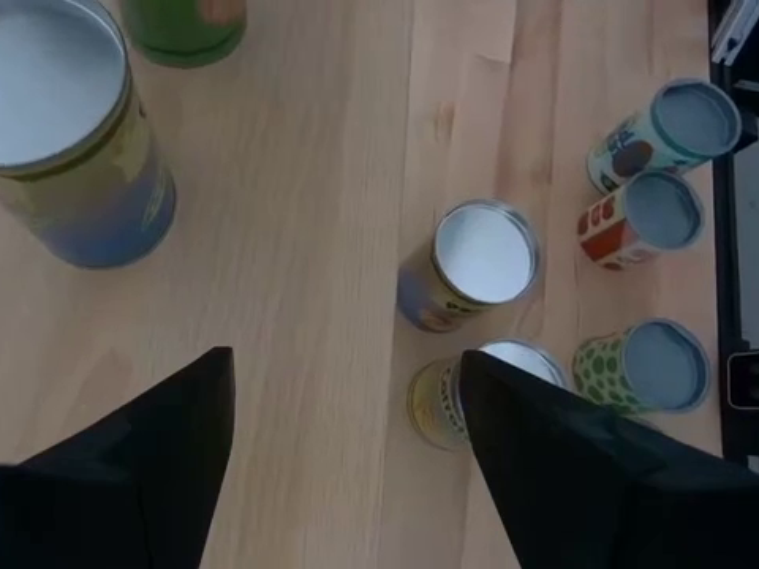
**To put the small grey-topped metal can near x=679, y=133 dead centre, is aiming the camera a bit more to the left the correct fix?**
No

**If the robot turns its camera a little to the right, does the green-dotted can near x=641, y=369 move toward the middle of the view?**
Yes

